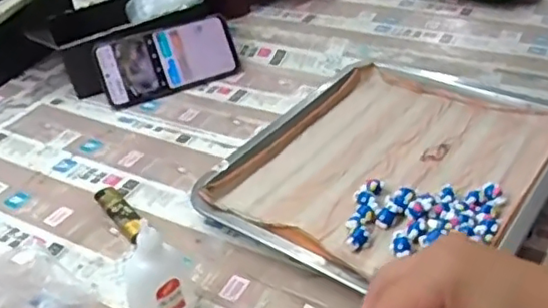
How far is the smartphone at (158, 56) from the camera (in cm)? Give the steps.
Edge pixels: (100, 78), (233, 41)
True size across the view ≈ 16.8 cm
Size in pixels = √((233 − 100)² + (78 − 41)²) = 138 px
Focal length ≈ 610 px
Distance from the camera = focal length × true size ÷ size in pixels = 610 × 16.8 ÷ 138 = 74.3 cm
